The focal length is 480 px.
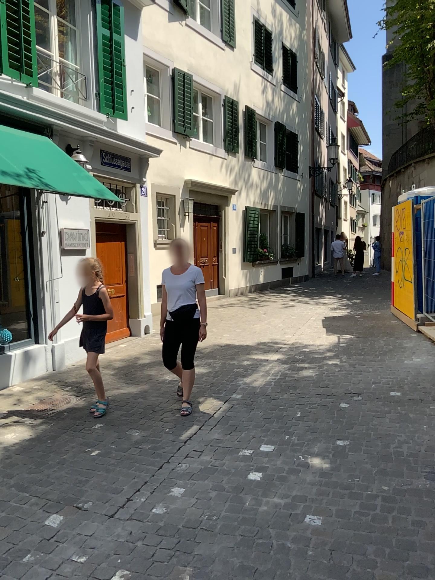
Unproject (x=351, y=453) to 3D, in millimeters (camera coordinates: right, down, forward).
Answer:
(953, 1183, 3467)

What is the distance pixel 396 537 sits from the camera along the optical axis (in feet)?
8.22

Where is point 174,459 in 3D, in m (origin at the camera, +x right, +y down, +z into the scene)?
(-0.32, 1.25, 3.52)

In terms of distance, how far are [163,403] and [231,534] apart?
2210mm

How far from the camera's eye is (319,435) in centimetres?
383

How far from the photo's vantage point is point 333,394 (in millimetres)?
4773

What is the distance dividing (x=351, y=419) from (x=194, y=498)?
67.2 inches

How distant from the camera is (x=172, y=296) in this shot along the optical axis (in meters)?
4.54

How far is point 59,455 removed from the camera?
360 cm

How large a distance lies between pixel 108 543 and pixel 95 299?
2.30m

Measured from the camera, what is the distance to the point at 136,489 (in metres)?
3.12

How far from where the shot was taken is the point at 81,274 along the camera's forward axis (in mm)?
4500

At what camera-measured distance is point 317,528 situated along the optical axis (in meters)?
2.62

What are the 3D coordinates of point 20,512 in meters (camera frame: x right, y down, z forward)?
(-1.18, 1.33, 2.88)

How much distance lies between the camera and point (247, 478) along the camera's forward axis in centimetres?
321
